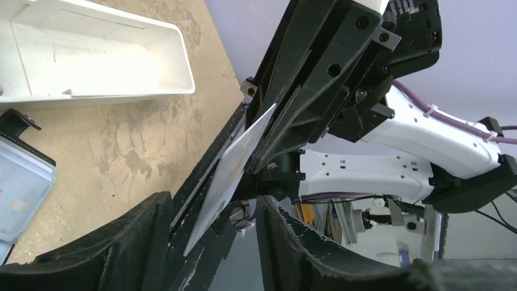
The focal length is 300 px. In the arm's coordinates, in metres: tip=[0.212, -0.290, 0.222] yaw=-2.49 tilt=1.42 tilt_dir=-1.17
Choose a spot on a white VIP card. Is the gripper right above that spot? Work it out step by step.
White VIP card: at (245, 142)
Going straight down, the gripper lands at: (19, 233)
Error right in the image ≈ -0.003 m
Error up in the image ≈ 0.025 m
Image right, in the arm's axes = (cos(yaw), sin(yaw)) = (cos(-2.49), sin(-2.49)) = (-0.795, -0.606)
Image up, in the arm's axes = (-sin(yaw), cos(yaw)) = (0.606, -0.795)
Move = error right × image right + error up × image up = -0.003 × (-0.795, -0.606) + 0.025 × (0.606, -0.795) = (0.018, -0.018) m
Goal = tip + move = (0.212, -0.290) + (0.018, -0.018) = (0.230, -0.308) m
Length of the move = √(0.018² + (-0.018)²) = 0.025 m
Lined up (within 0.02 m)? 0.025 ≥ 0.02, so no
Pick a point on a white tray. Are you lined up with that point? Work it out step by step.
White tray: at (85, 54)
Going straight down, the gripper lands at: (19, 233)
Error right in the image ≈ 0.019 m
Error up in the image ≈ 0.209 m
Image right, in the arm's axes = (cos(yaw), sin(yaw)) = (cos(-2.49), sin(-2.49)) = (-0.795, -0.606)
Image up, in the arm's axes = (-sin(yaw), cos(yaw)) = (0.606, -0.795)
Move = error right × image right + error up × image up = 0.019 × (-0.795, -0.606) + 0.209 × (0.606, -0.795) = (0.112, -0.178) m
Goal = tip + move = (0.212, -0.290) + (0.112, -0.178) = (0.324, -0.468) m
Length of the move = √(0.112² + (-0.178)²) = 0.210 m
Lined up (within 0.02 m)? 0.210 ≥ 0.02, so no
